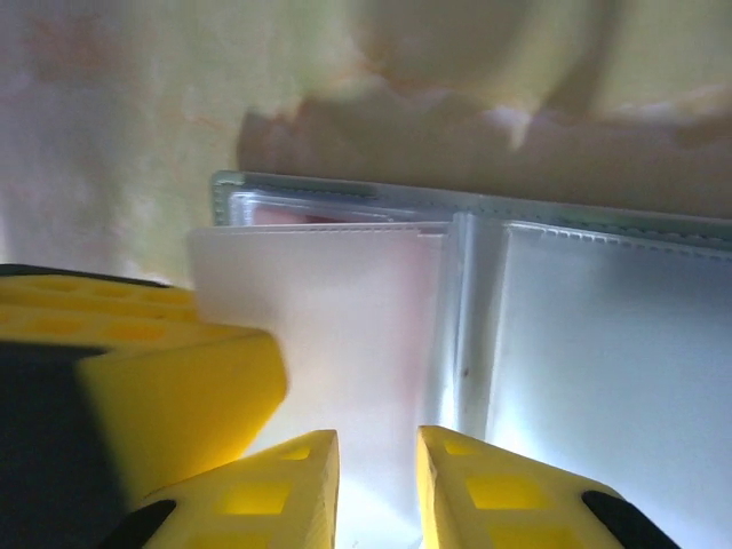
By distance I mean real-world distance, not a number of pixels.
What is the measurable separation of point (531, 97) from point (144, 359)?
84 mm

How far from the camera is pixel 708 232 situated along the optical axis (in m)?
0.074

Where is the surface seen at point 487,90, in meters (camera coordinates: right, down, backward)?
(0.024, -0.038, -0.091)

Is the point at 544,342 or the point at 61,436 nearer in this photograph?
the point at 61,436

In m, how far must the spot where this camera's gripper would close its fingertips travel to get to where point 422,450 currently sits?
0.014

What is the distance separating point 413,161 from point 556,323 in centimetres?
4.8

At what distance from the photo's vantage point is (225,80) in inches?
5.18

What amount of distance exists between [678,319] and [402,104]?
7.1 cm

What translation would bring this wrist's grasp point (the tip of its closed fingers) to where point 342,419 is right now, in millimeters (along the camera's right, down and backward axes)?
(-8, -1, -16)

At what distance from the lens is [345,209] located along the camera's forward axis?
4.26 inches

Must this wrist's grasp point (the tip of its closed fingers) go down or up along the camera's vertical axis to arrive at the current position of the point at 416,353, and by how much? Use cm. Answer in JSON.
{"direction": "up", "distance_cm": 1.8}

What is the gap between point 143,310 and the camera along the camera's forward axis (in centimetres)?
9.7

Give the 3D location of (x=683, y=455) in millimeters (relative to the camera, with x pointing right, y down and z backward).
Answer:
(57, 33, -80)

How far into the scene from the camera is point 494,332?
0.312ft

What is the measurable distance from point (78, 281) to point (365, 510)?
0.306ft

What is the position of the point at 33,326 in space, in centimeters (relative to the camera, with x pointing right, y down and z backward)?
(-5.8, 0.9, -7.6)

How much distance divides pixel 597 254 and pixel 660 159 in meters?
0.020

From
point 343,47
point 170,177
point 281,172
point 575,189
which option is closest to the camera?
point 575,189

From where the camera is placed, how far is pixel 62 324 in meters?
0.079

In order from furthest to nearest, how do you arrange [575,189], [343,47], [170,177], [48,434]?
1. [170,177]
2. [343,47]
3. [575,189]
4. [48,434]

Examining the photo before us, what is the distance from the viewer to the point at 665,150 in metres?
0.077

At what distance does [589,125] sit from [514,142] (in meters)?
0.014

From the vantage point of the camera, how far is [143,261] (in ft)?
0.611

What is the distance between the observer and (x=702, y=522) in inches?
3.21

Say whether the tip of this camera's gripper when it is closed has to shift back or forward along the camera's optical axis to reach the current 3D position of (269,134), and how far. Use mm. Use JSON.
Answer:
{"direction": "forward", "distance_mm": 35}

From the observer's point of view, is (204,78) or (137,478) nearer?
(137,478)

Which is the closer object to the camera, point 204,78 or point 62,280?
point 62,280
